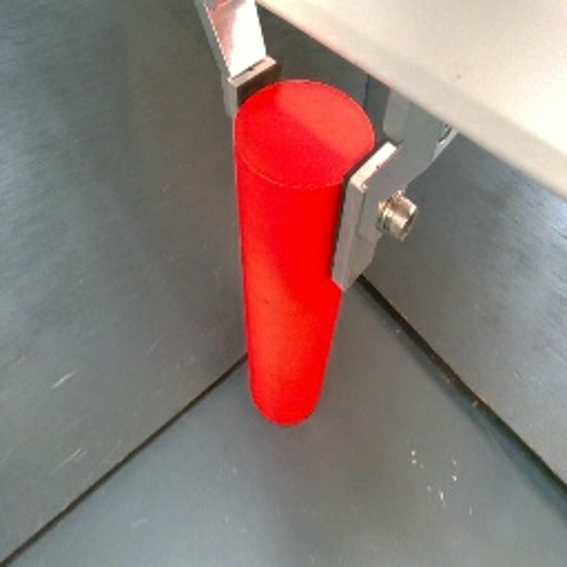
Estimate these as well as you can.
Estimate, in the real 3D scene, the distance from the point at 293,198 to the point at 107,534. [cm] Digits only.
18.6
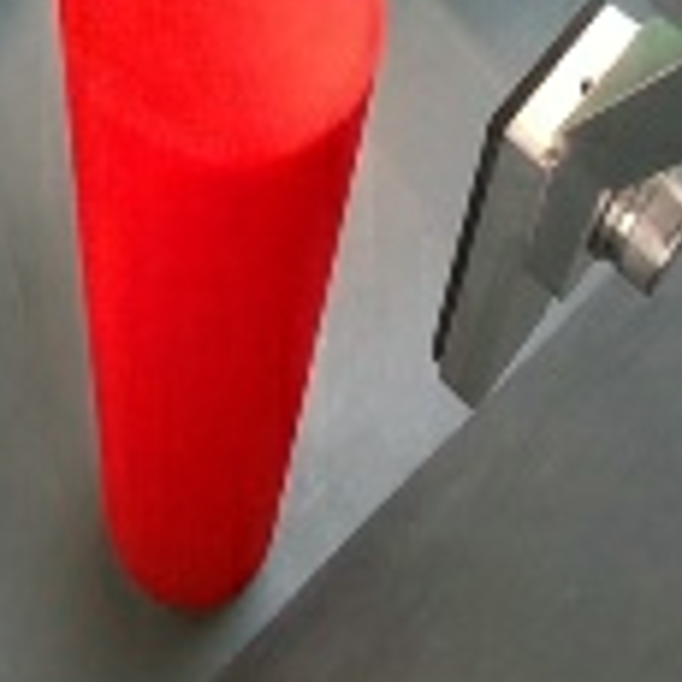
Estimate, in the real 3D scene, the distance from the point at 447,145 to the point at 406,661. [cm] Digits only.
15.8
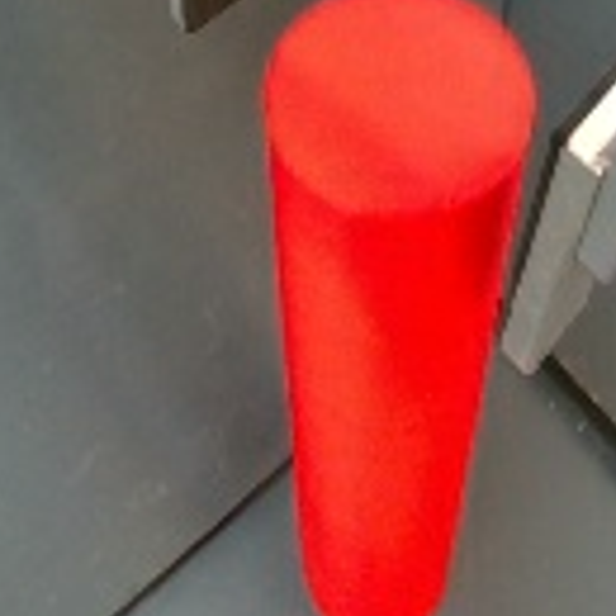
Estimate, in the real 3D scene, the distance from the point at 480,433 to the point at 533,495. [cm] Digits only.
2.5
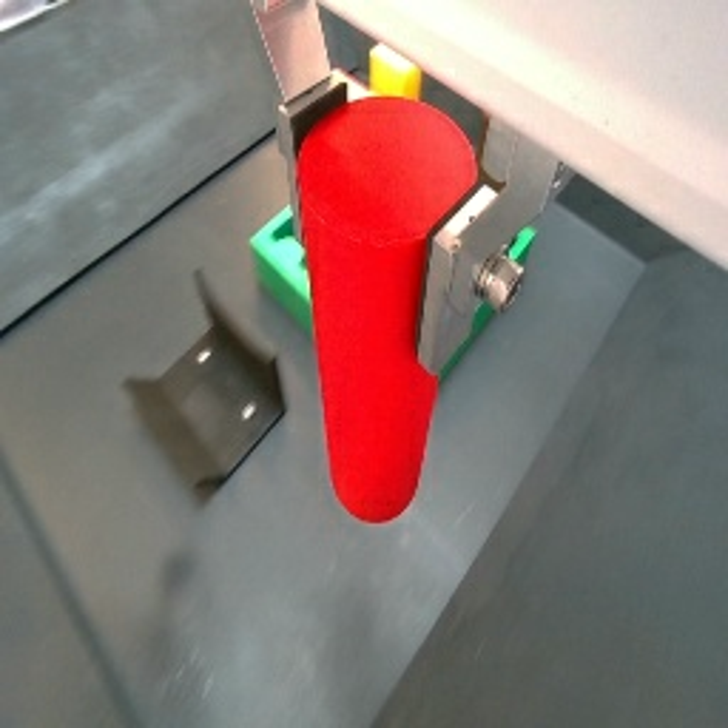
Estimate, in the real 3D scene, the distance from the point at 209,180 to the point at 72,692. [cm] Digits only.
47.4
